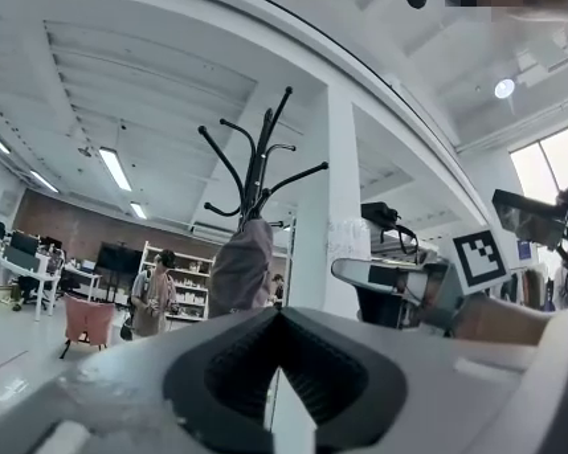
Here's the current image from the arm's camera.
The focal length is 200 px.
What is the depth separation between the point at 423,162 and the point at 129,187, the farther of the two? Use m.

Roughly 0.634m

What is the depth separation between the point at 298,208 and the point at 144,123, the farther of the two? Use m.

Roughly 0.622m

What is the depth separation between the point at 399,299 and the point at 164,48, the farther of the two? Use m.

Roughly 0.716m

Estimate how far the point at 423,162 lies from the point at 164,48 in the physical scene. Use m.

Roughly 2.338m

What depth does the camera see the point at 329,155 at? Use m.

Roughly 0.889m

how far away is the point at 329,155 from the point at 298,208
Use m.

Roughly 0.303m

